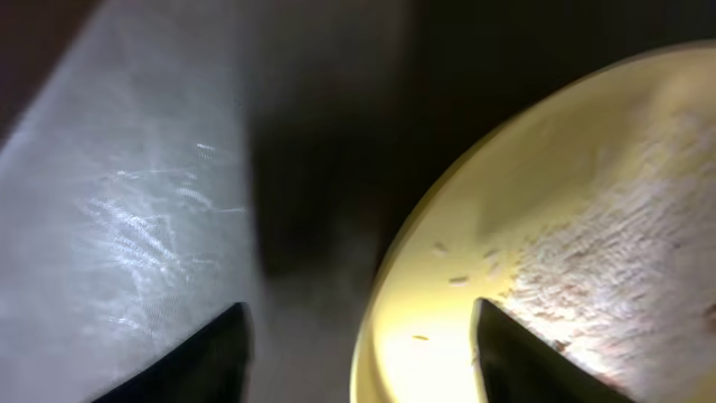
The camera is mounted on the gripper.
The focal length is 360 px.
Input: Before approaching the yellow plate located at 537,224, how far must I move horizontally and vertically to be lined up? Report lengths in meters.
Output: right: 0.051 and up: 0.023
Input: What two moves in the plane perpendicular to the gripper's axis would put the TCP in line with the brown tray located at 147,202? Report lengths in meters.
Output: left: 0.056 and up: 0.030
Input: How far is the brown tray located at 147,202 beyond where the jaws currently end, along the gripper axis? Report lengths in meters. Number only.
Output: 0.016
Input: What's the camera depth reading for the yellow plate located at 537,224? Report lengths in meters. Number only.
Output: 0.100
